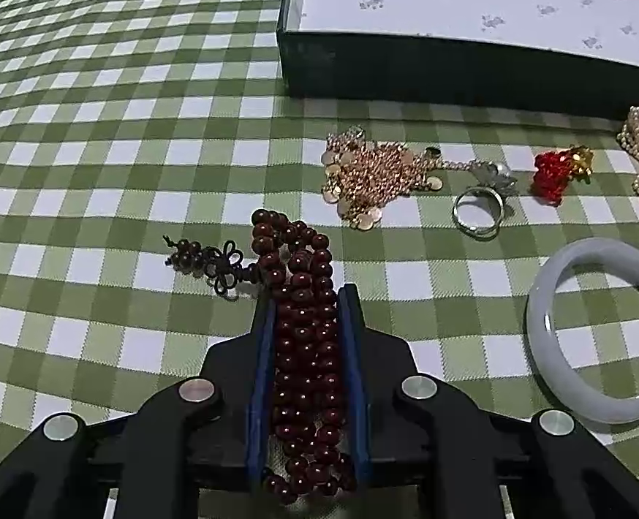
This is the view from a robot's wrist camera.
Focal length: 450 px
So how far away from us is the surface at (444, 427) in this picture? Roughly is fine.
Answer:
Estimated at 3 inches.
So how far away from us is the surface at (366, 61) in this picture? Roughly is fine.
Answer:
Estimated at 7 inches.
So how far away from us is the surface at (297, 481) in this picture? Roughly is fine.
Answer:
Estimated at 4 inches.
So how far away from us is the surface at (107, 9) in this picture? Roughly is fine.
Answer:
Estimated at 10 inches.
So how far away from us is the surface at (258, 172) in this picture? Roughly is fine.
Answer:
Estimated at 7 inches.
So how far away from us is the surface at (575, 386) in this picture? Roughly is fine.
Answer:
Estimated at 5 inches.
